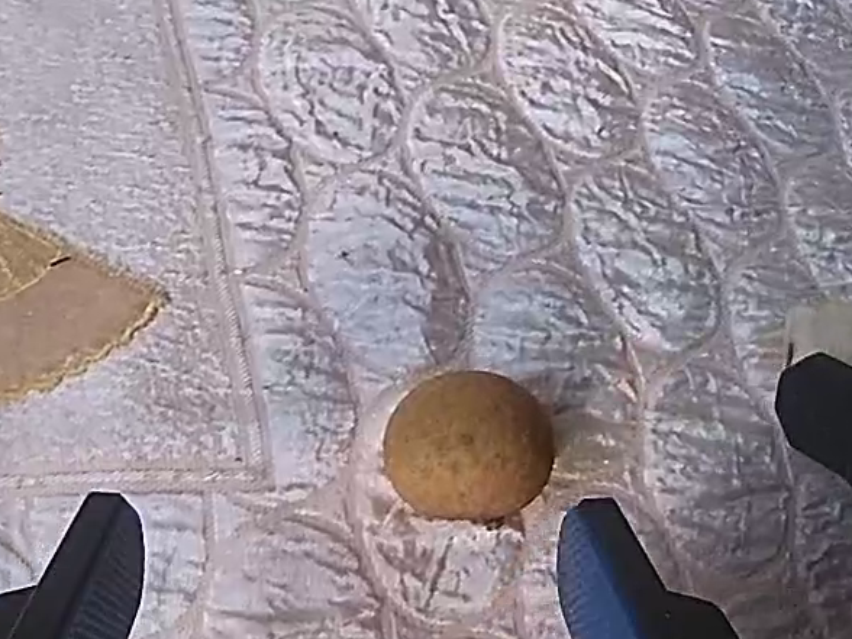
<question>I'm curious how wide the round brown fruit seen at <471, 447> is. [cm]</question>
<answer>around 2.9 cm</answer>
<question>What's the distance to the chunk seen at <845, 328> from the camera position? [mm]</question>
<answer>around 151 mm</answer>
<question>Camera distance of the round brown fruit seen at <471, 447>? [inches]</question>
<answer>around 5.5 in</answer>
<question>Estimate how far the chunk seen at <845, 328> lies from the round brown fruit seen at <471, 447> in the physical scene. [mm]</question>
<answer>around 78 mm</answer>
